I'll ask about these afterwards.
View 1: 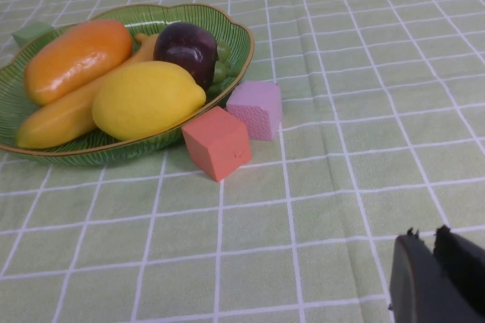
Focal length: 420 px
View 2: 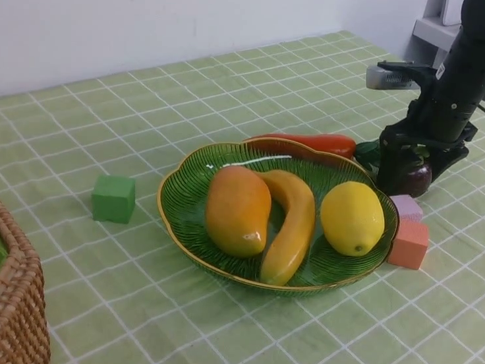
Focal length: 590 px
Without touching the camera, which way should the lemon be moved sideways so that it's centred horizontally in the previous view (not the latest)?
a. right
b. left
a

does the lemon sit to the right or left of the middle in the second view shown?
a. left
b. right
b

